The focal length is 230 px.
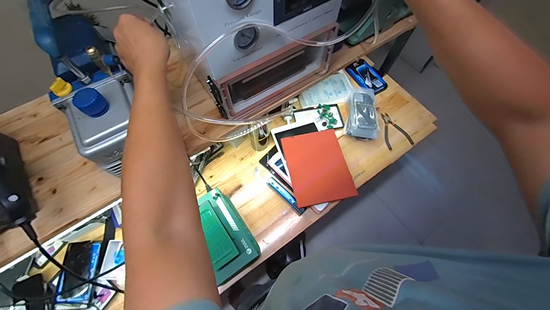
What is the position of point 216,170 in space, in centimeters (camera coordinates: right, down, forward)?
(-20.0, 5.5, 80.2)

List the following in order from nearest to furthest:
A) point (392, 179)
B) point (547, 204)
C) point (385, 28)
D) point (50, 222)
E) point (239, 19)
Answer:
point (547, 204) → point (239, 19) → point (50, 222) → point (385, 28) → point (392, 179)

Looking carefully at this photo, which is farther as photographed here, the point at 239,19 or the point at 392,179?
the point at 392,179

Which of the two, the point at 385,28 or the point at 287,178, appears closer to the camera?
the point at 385,28

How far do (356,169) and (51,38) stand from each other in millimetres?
777

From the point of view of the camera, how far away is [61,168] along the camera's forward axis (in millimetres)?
496

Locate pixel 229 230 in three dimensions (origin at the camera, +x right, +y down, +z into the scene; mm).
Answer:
(-123, 207, 635)

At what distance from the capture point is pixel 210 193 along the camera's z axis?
2.221 ft

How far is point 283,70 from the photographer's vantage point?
21.45 inches

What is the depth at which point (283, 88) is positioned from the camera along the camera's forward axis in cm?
56.2

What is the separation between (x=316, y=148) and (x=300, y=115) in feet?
0.530

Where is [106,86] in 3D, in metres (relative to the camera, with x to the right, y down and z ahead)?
(-0.275, -0.112, 0.379)

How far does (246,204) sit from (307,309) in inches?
20.26

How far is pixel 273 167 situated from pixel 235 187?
14.3cm

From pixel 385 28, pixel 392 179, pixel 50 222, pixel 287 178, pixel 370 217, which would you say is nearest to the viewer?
pixel 50 222

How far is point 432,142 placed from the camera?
5.388ft

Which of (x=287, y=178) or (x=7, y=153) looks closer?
(x=7, y=153)

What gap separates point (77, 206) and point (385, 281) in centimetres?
55.9

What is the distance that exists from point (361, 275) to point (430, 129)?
75.5 centimetres

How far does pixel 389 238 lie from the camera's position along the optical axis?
4.204 ft

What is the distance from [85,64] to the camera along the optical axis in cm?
37.2

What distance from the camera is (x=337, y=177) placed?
75.4 cm

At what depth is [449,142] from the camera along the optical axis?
1.589m
